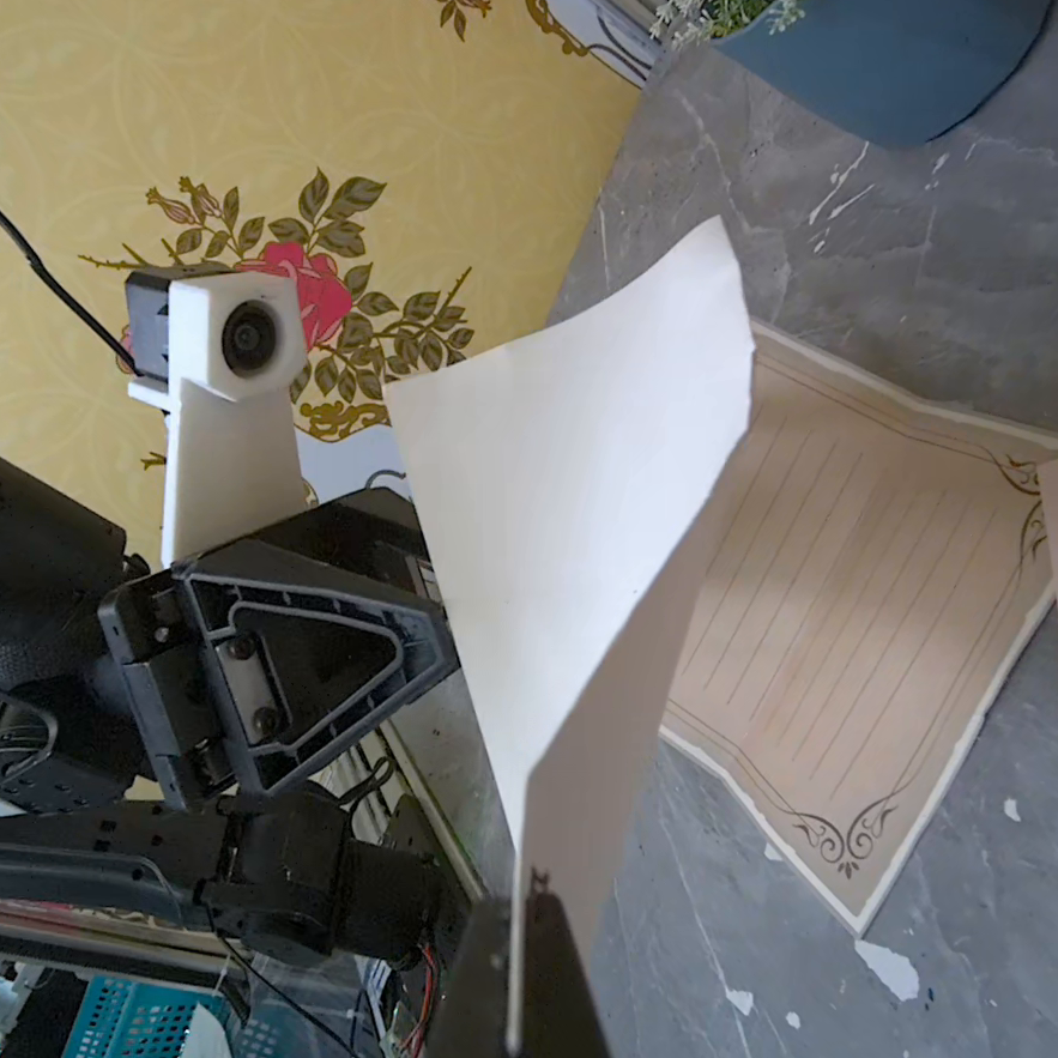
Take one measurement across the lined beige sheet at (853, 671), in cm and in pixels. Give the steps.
True size ≈ 19.2 cm
Edge pixels: (805, 870), (918, 404)
Size in pixels = sqrt((918 - 805)^2 + (870 - 404)^2) = 480 px
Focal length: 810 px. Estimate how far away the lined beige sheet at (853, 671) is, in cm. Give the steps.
Depth = focal length * true size / size in pixels = 810 * 19.2 / 480 = 32.4 cm
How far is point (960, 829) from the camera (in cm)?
27.9
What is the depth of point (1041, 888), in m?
0.252
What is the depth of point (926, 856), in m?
0.285
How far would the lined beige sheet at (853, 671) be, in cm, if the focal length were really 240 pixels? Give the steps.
Depth = focal length * true size / size in pixels = 240 * 19.2 / 480 = 9.6 cm
